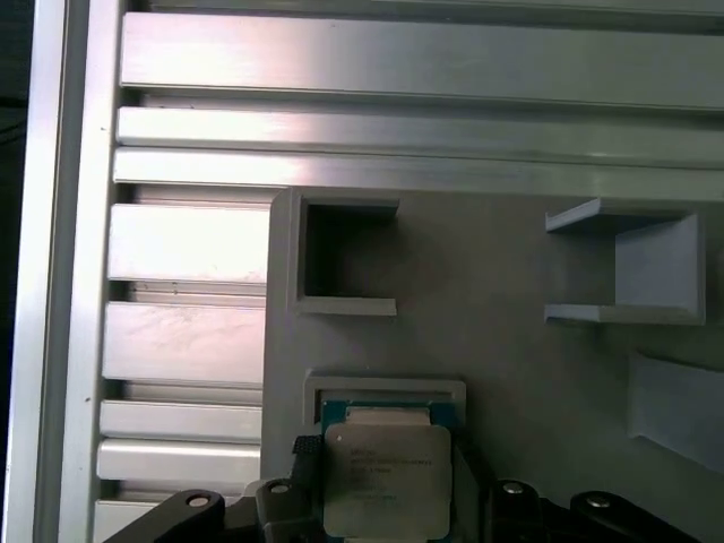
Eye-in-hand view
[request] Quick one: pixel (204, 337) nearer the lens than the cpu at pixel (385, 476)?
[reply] no
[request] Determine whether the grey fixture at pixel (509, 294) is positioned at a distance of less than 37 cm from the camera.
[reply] yes
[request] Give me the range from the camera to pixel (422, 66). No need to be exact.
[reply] about 18 cm
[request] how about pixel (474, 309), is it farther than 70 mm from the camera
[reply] yes
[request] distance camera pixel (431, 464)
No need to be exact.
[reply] about 15 cm
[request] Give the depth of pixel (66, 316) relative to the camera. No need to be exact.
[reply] about 18 cm
